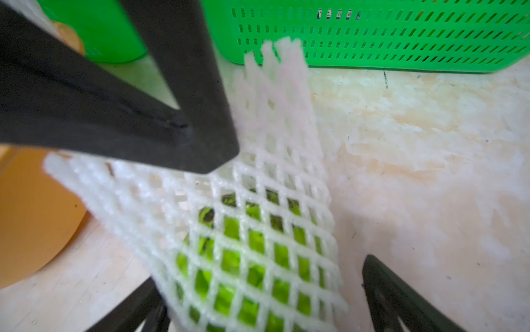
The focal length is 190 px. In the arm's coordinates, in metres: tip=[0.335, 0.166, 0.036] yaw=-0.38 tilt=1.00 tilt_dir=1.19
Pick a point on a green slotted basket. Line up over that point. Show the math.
Green slotted basket: pixel (416, 35)
Spot straight below the gripper: (268, 271)
Error right in the picture ≈ 0.123 m
Error up in the picture ≈ 0.159 m
Picture right, in the arm's axes = (cos(yaw), sin(yaw)) = (cos(-0.38), sin(-0.38)) = (0.929, -0.371)
Picture up, in the arm's axes = (-sin(yaw), cos(yaw)) = (0.371, 0.929)
Move = error right × picture right + error up × picture up = 0.123 × (0.929, -0.371) + 0.159 × (0.371, 0.929) = (0.173, 0.102) m
Goal = tip + move = (0.335, 0.166) + (0.173, 0.102) = (0.508, 0.268) m
Length of the move = √(0.173² + 0.102²) = 0.201 m
Lined up already (within 0.02 m)? 0.201 ≥ 0.02, so no
